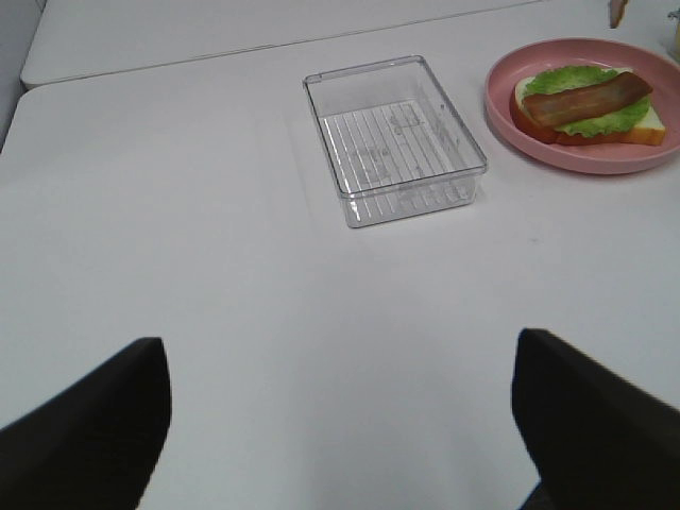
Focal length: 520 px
Euclidean the surface at [318, 267]–the surface at [71, 454] = 14.6 in
the surface at [568, 478] depth (from camera) = 3.8 in
the surface at [318, 267] z-depth = 17.8 in
the surface at [642, 202] z distance from camera = 18.8 in
the surface at [71, 454] z distance from camera = 3.1 in
farther of the surface at [464, 364] and the surface at [72, 49] = the surface at [72, 49]
the surface at [40, 240] range from camera = 19.3 in
